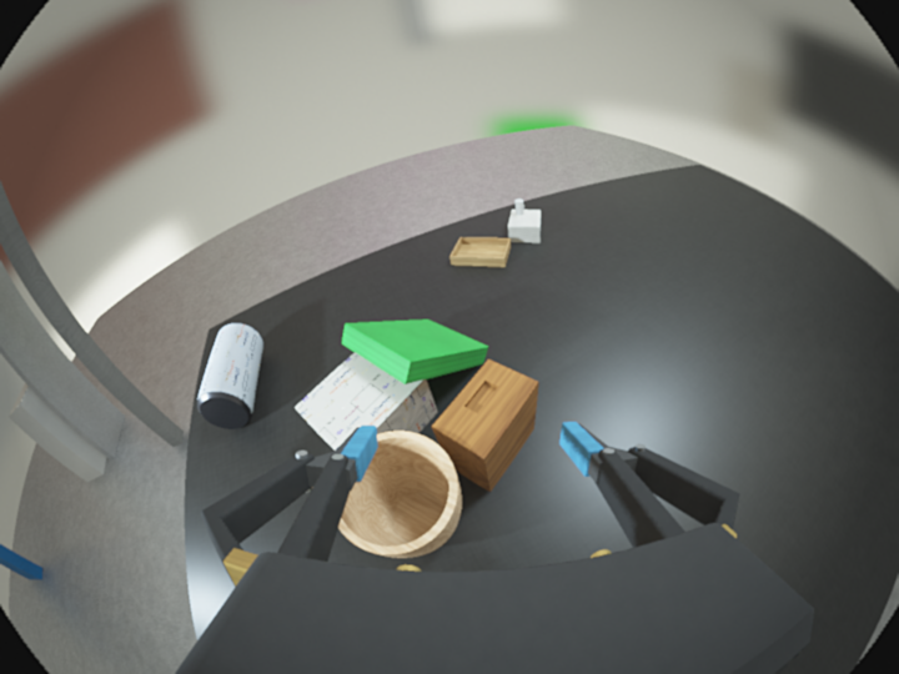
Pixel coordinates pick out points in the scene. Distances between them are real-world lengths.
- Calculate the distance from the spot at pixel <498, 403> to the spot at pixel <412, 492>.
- 10 centimetres
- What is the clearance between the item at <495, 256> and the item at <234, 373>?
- 28 centimetres
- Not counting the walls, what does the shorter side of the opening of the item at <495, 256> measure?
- 5 centimetres
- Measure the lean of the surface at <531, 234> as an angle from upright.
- 0 degrees
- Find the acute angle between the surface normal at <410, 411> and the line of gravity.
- 90 degrees
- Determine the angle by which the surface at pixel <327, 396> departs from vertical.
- 90 degrees
